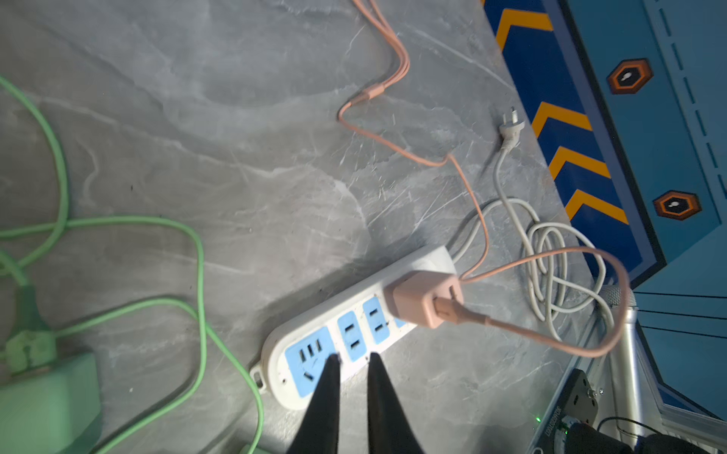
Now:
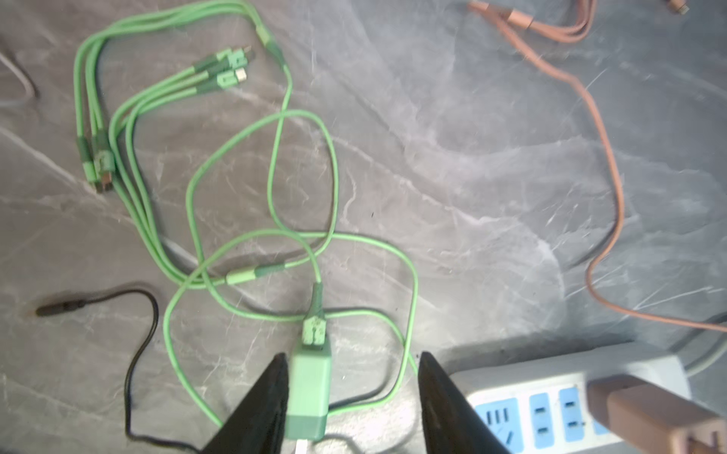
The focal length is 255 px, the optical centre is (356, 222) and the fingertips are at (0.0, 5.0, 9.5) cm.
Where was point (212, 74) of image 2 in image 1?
out of view
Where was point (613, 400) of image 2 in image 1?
[396, 294]
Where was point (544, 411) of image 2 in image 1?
[353, 327]
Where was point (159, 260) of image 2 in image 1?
out of view
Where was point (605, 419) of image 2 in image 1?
[396, 312]
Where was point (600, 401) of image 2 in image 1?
[391, 299]
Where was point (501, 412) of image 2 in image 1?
[314, 344]
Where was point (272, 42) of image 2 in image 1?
out of view
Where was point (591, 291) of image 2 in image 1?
[387, 215]
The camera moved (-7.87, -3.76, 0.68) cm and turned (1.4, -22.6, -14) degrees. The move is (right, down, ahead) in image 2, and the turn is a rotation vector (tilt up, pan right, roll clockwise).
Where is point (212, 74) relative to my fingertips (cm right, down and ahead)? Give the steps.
Same point in image 1: out of view, so can't triangulate
Depth by eye ≈ 19.5 cm
Right of the camera ≈ -11.0 cm
Down from the camera ≈ -10.6 cm
Offset = (right, down, depth) − fingertips = (-11.0, -10.6, 19.5) − (0.0, 5.0, 9.5) = (-11.0, -15.6, 10.0) cm
Is that point where the fingertips would close? no
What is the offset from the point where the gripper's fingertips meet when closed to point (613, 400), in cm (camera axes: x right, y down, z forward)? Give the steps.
Same point in image 1: (396, 294)
Lens distortion: small
Without the rotation = (396, 294) rotated by (-1.4, 22.6, 14) degrees = (488, 334)
Disparity in x = 488 − 613 = -125 px
Pixels from centre = 488 − 356 = 132 px
Depth = (focal length × move right − pixels from centre × move ahead) / disparity = (255 × (-7.87) − 132 × 0.68) / (-125) = (-2006.85 − 89.76) / (-125) = -2096.61 / (-125) = 16.8 cm
Right of the camera ≈ 17.0 cm
Down from the camera ≈ 11.0 cm
Offset = (right, down, depth) − fingertips = (17.0, 11.0, 16.8) − (0.0, 5.0, 9.5) = (17.0, 6.0, 7.3) cm
Is that point where the fingertips would close? no
